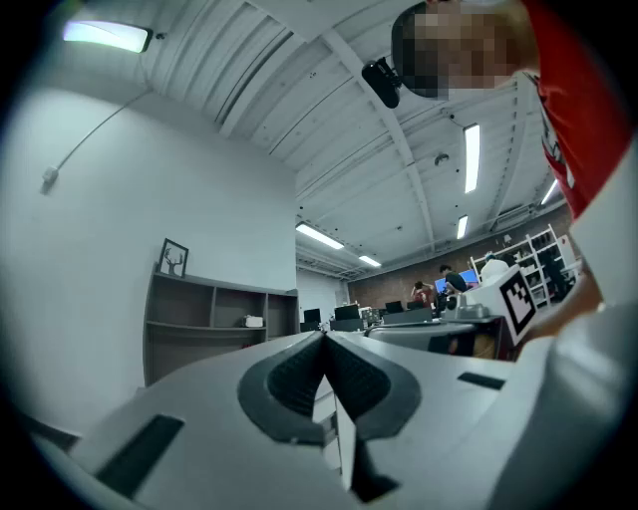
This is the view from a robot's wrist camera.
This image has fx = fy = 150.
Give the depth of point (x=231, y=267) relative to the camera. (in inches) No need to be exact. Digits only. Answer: 35
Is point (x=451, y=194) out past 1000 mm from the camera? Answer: yes
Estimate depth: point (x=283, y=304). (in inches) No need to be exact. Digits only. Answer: 43
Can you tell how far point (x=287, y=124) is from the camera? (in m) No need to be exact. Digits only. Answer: 1.27
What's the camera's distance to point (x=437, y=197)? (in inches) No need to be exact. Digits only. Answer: 90
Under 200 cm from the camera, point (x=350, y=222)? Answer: no
